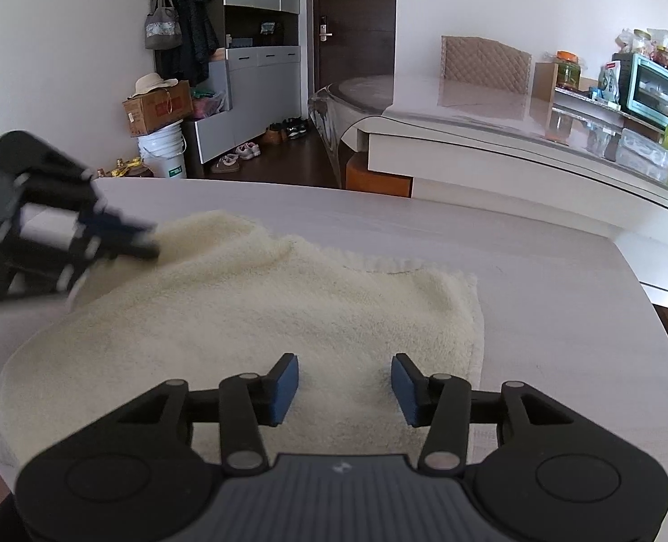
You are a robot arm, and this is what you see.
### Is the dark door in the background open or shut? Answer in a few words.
It is shut.

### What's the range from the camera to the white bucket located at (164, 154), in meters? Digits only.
1.78

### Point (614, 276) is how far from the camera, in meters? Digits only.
0.23

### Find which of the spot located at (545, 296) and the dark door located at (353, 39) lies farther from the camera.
dark door

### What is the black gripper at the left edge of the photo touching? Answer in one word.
Towel

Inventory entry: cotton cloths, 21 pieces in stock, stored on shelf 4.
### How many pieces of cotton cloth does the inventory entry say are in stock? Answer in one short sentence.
The entry says 21 pieces are in stock.

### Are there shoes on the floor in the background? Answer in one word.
Yes

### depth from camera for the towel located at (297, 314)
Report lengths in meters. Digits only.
0.20

